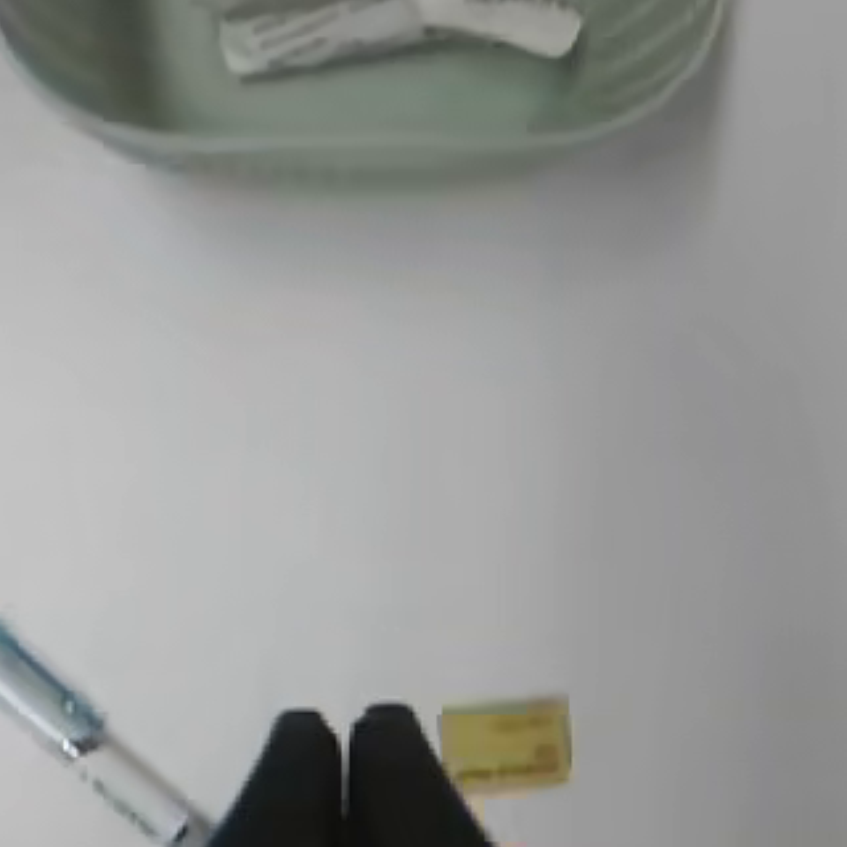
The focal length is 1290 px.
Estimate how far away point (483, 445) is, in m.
0.34
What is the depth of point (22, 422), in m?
0.34
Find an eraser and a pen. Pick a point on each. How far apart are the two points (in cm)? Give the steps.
Eraser: at (506, 742), depth ≈ 33.7 cm
Pen: at (54, 721), depth ≈ 33.3 cm
Difference across the image ≈ 11.7 cm
Depth difference = 33.7 − 33.3 = 0.4 cm
Straight-line distance = √(difference across the image² + depth difference²) = √(11.7² + 0.4²) = 11.7 cm
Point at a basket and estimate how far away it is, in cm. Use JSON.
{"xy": [358, 141], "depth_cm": 26.2}
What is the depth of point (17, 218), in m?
0.33
